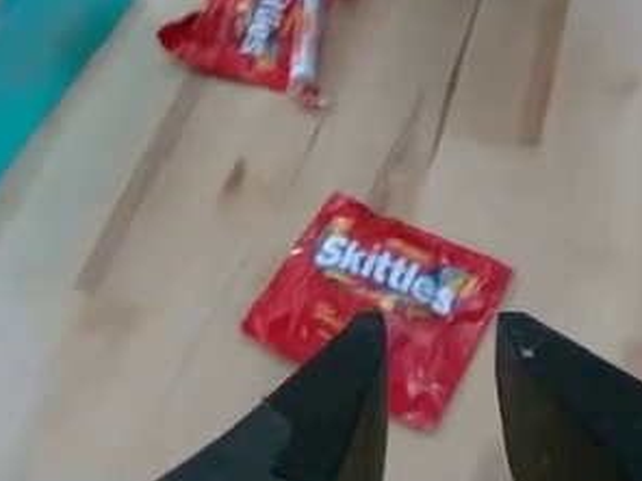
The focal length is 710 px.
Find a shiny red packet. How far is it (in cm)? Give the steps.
Position in the image: (378, 293)
Endpoints: (285, 259), (473, 353)
Apparent span = √((473 − 285)² + (353 − 259)²) = 210 px
Physical span ≈ 8.4 cm
Depth = focal length × physical span / apparent span = 710 × 8.4 / 210 = 28.4 cm
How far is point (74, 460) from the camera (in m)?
0.255
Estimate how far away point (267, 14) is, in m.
0.353
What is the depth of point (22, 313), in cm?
28.8
